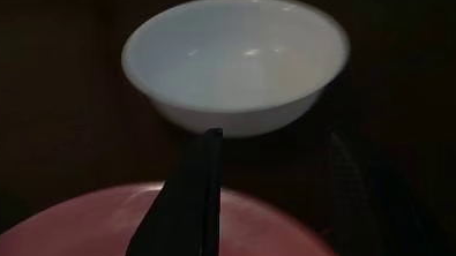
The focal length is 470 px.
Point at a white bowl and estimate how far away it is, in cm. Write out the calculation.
Position in the image: (237, 64)
Opposite edges: (122, 66), (343, 66)
Apparent span = 343 - 122 = 221 px
True span: about 15.9 cm
Distance = focal length * true span / apparent span = 470 * 15.9 / 221 = 33.8 cm
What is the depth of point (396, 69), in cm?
38.0
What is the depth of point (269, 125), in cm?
31.0
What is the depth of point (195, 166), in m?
0.087
